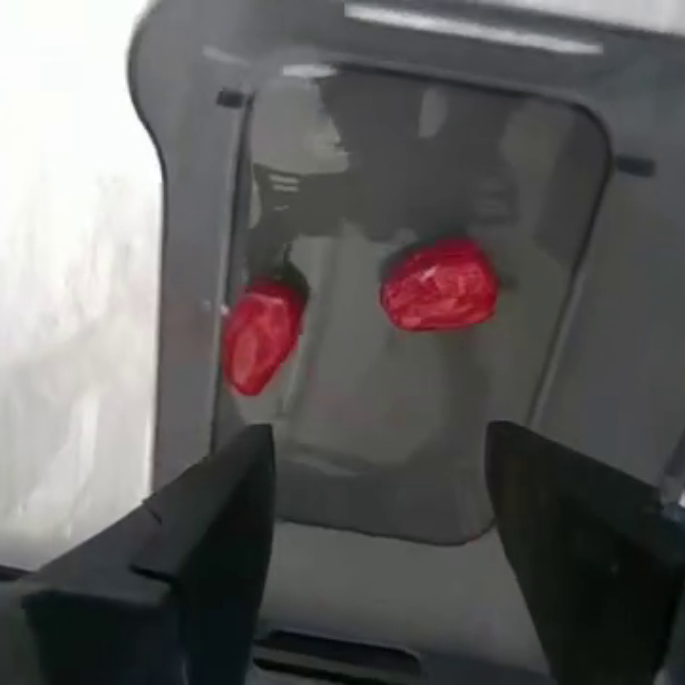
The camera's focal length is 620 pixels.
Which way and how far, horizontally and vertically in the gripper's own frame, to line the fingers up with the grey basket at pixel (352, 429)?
0.1 inches right / 2.2 inches down
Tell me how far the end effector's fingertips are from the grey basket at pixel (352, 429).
5.0 inches
